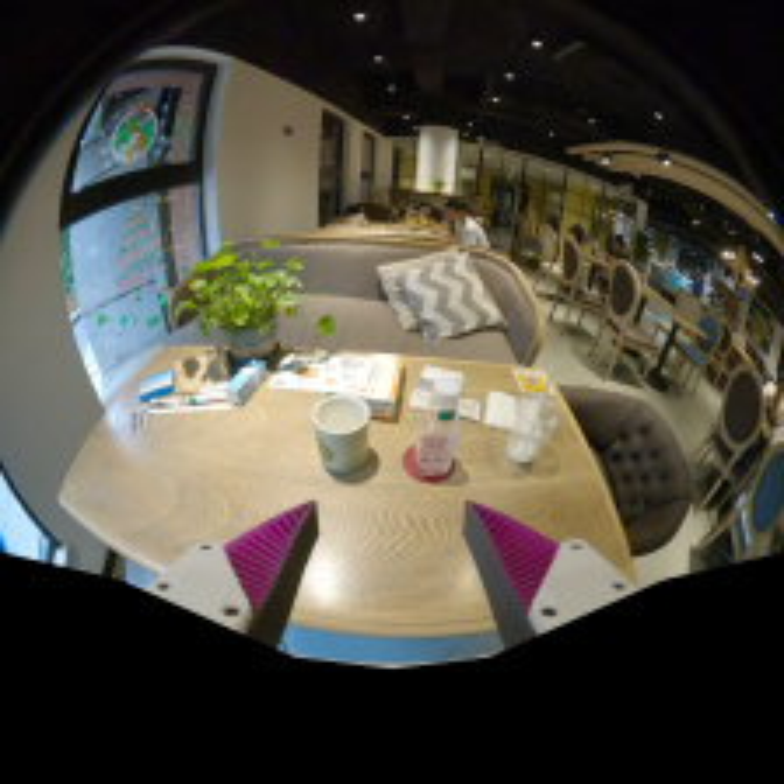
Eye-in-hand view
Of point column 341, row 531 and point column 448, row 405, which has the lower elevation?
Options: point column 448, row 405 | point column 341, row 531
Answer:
point column 341, row 531
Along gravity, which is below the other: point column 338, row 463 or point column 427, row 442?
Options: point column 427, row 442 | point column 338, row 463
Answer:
point column 338, row 463
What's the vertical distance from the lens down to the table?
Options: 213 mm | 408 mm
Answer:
408 mm
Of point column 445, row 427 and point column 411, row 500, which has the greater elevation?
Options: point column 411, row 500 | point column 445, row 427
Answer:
point column 445, row 427
